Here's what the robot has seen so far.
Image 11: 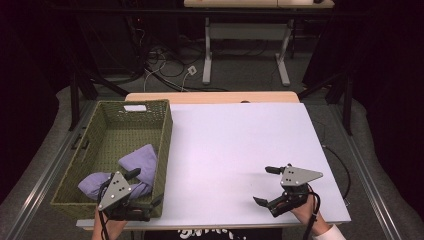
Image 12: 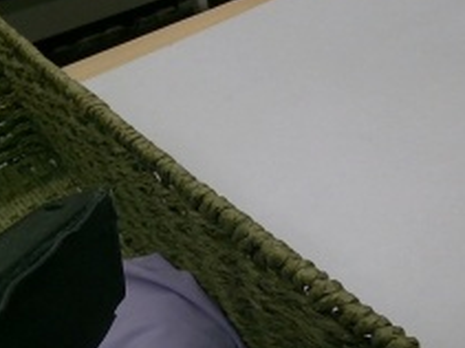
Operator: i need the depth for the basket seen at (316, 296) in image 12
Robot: It's roughly 11.6 cm from the lens.
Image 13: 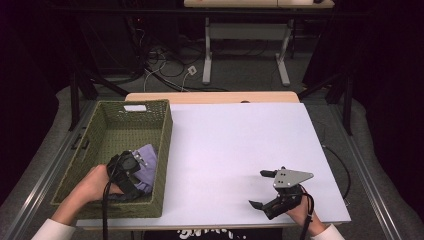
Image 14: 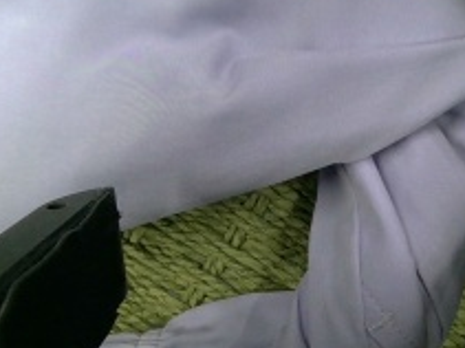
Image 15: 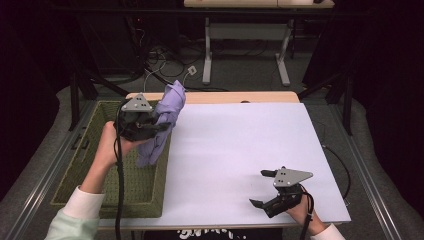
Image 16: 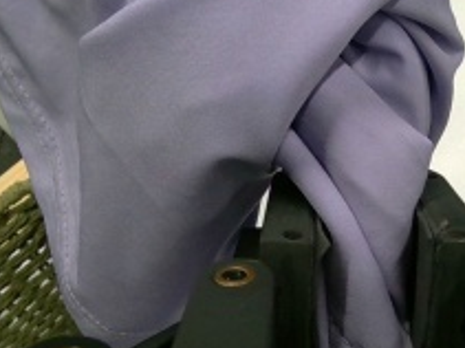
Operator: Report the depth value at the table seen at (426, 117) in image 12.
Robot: About 35.1 cm.
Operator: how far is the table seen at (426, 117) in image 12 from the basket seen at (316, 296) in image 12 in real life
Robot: I get 27.8 cm.
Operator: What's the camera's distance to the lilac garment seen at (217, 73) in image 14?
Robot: Looks like 9.2 cm.
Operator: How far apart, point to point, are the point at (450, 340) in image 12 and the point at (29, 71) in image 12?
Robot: Just about 25.7 cm.
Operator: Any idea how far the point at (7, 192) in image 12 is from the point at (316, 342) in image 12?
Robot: It's about 29.9 cm.
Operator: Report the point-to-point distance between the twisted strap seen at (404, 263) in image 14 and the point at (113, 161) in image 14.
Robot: The distance is about 6.1 cm.
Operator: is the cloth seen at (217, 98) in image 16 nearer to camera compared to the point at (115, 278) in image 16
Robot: yes
